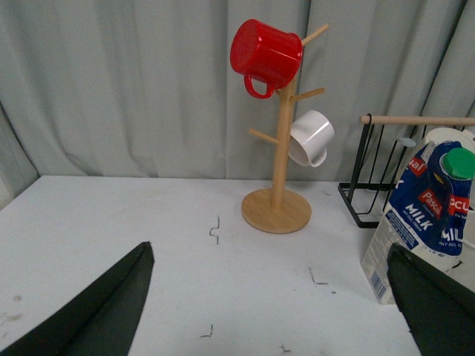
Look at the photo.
**Question:** how much further does the gripper need to advance to be level with the milk located at (424, 222)
In millimeters, please. Leave out the unit.
**Answer:** 189

